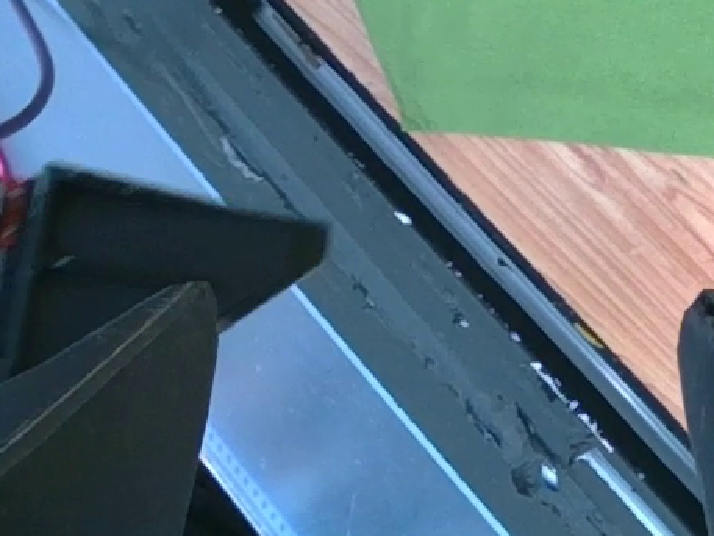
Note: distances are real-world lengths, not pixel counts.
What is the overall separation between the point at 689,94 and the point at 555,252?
9.0 centimetres

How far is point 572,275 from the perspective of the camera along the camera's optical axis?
0.999 feet

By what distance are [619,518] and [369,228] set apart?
141 millimetres

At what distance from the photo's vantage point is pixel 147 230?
0.916 ft

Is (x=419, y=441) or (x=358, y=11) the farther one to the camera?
(x=419, y=441)

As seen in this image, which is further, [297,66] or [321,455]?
[321,455]

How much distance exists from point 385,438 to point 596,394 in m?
0.18

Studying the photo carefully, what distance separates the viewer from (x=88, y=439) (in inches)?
4.09

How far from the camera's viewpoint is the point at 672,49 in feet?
0.72

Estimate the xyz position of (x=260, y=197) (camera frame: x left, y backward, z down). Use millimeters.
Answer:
(42, -452, -32)

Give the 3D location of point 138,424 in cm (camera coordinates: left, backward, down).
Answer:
(2.5, -11.9, 1.8)

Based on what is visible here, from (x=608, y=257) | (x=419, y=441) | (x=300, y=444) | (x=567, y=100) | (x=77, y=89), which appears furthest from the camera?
(x=300, y=444)

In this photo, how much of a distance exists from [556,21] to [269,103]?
7.12 inches

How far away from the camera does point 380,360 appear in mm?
445

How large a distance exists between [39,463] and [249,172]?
355 mm

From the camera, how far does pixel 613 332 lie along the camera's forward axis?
30.3 centimetres

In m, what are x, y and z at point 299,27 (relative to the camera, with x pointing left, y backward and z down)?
(0.020, -0.356, -0.086)

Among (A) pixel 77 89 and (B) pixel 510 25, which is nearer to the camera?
(B) pixel 510 25

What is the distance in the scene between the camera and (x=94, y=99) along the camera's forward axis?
57.3 cm

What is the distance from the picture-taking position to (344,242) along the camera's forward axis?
16.37 inches

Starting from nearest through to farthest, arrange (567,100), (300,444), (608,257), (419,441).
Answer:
(567,100)
(608,257)
(419,441)
(300,444)

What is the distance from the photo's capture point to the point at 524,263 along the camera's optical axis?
1.074ft

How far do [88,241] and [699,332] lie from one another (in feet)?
0.60
